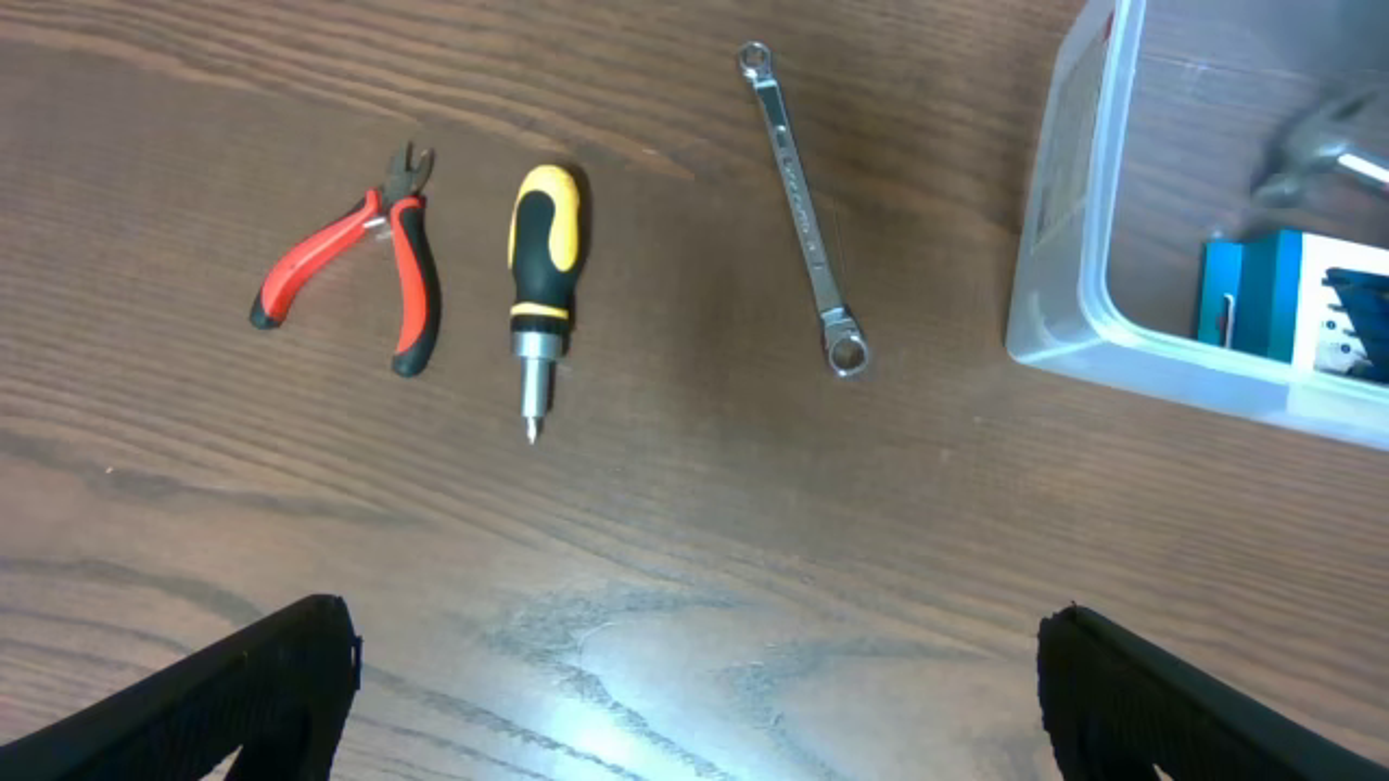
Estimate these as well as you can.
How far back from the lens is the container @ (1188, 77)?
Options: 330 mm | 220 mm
330 mm
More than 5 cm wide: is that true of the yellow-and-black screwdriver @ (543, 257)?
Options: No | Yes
No
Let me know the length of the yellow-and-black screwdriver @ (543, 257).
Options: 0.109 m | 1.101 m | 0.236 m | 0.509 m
0.109 m
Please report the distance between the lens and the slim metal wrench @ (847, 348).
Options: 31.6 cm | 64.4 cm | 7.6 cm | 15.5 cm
31.6 cm
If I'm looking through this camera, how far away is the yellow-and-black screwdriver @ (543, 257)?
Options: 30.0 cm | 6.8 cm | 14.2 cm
30.0 cm
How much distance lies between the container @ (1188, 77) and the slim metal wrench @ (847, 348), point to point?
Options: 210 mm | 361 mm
210 mm
